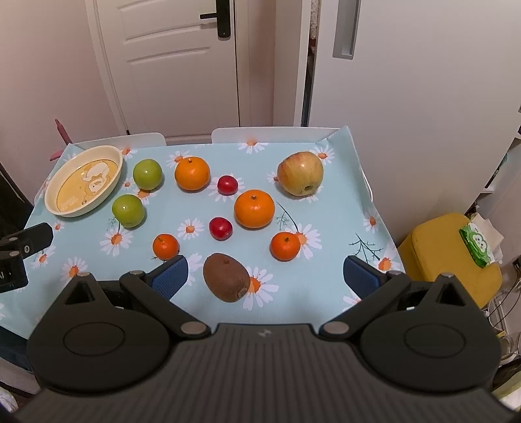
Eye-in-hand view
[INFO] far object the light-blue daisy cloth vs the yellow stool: yellow stool
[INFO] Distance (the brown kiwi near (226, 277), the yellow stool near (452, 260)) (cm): 80
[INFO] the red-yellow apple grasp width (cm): 7
